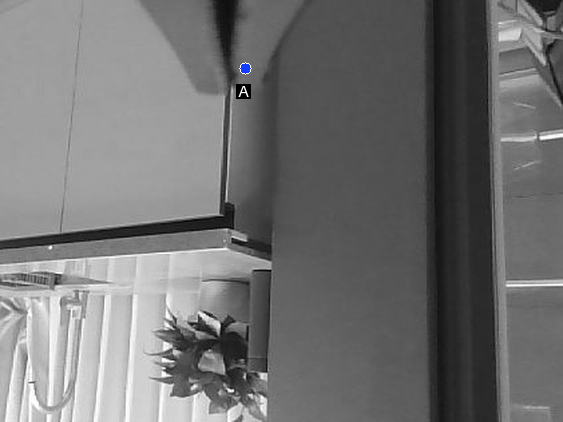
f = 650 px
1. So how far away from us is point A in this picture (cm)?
10.4
